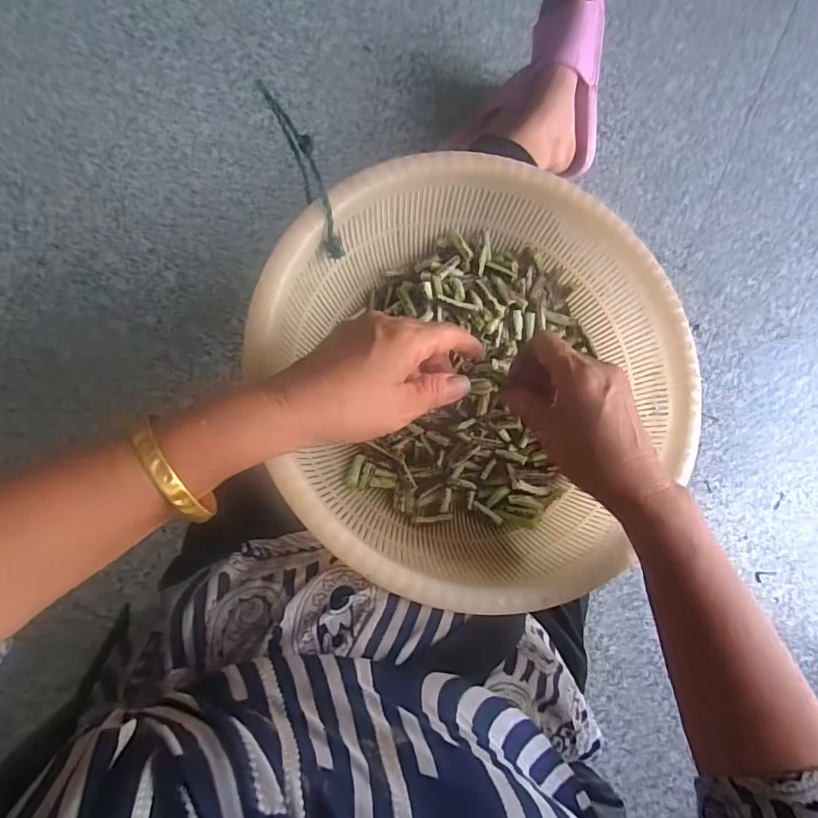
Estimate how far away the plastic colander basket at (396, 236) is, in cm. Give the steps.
Edges: (476, 152), (476, 615)
Real size: about 33.9 cm
Apparent size = 615 - 152 = 463 px
Focal length: about 520 px
Distance = focal length * real size / apparent size = 520 * 33.9 / 463 = 38.1 cm
